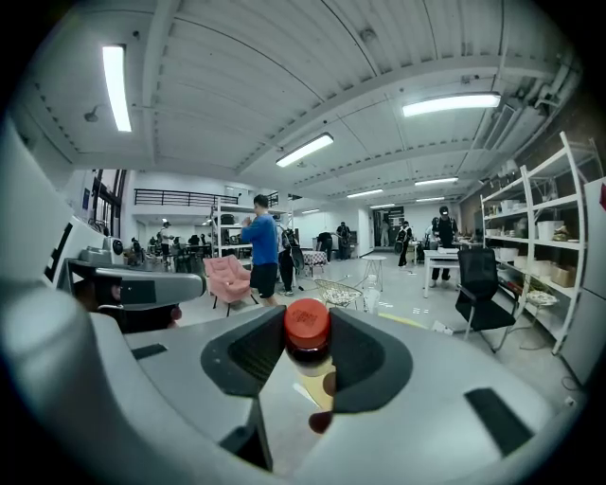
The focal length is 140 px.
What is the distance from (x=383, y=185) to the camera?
453.9 centimetres

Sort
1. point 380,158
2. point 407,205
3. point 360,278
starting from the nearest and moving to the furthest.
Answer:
point 380,158 → point 360,278 → point 407,205

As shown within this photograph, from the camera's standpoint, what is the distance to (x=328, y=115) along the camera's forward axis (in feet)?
5.087

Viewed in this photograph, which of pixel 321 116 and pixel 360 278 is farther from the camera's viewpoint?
pixel 360 278

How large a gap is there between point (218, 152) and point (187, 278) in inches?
138.51

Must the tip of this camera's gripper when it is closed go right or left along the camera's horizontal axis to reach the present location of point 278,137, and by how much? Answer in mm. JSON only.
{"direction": "left", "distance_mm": 450}

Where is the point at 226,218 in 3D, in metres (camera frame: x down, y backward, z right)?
(-0.433, -2.874, -1.718)

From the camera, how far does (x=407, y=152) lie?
2430 mm

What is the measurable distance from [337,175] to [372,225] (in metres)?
2.824

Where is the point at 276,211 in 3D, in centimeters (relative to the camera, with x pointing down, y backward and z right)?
(-72.8, -384.3, -81.3)

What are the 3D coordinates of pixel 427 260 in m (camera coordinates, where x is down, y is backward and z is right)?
(0.377, -2.020, 2.103)

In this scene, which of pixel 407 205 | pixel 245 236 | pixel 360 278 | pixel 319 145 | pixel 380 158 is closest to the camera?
pixel 245 236

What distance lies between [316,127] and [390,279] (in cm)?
362.6

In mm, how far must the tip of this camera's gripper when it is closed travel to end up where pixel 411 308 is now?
2619

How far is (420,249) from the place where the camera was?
4.428 meters

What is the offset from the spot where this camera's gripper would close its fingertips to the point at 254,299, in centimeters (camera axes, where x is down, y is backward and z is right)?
(108.7, -233.5, -94.3)

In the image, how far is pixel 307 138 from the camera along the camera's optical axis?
7.528 feet

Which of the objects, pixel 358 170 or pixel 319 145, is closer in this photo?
pixel 319 145

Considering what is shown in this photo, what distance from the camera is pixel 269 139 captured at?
2.250 meters

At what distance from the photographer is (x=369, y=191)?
439.2 centimetres

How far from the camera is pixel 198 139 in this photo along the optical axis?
6.393 ft

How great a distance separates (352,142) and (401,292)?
3.103 m

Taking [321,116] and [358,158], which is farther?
[358,158]

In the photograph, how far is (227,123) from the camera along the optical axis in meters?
1.731

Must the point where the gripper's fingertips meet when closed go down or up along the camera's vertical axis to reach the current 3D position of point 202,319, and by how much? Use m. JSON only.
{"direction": "down", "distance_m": 1.208}

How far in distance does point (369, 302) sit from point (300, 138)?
271.3cm

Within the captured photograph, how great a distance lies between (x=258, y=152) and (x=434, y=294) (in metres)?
4.398
